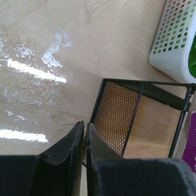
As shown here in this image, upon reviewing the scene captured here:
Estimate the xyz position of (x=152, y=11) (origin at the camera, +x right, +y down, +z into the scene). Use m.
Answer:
(0.117, -0.185, 0.341)

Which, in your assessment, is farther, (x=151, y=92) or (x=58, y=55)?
(x=151, y=92)

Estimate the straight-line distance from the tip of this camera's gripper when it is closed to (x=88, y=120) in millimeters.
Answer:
146

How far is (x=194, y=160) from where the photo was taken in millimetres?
158

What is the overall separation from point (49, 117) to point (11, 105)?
0.057m

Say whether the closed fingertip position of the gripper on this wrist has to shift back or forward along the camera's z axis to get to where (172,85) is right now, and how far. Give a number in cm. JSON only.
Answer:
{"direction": "forward", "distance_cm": 4.2}

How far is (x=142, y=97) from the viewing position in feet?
1.136

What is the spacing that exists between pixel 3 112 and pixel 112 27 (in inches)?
9.00

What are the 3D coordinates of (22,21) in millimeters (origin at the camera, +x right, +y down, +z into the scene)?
(-99, -100, 206)

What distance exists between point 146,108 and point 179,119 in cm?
18.9

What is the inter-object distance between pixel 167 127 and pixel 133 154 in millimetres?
130

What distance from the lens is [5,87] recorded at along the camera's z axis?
0.207 m

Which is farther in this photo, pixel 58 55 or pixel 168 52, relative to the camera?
pixel 168 52

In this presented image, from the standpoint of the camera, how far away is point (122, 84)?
257 mm

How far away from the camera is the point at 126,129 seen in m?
0.228

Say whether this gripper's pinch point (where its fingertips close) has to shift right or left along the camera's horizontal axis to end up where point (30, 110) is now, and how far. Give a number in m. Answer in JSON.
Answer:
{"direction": "left", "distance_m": 0.087}

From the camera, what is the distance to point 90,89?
284 mm

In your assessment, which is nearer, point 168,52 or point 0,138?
point 0,138

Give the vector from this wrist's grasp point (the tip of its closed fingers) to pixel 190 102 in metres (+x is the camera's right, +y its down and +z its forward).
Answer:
(0.112, -0.021, 0.026)

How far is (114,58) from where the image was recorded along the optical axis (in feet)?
0.996

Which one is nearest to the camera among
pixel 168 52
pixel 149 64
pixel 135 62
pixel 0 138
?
pixel 0 138

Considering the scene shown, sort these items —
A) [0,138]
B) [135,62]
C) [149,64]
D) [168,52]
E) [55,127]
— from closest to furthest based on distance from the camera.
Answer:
[0,138] < [55,127] < [168,52] < [135,62] < [149,64]

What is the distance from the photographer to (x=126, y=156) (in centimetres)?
35.0

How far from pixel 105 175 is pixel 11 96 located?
0.219 meters

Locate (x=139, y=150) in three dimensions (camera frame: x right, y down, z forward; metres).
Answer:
(0.095, 0.123, 0.371)

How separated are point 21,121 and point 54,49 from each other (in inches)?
4.59

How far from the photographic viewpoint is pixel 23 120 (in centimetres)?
22.8
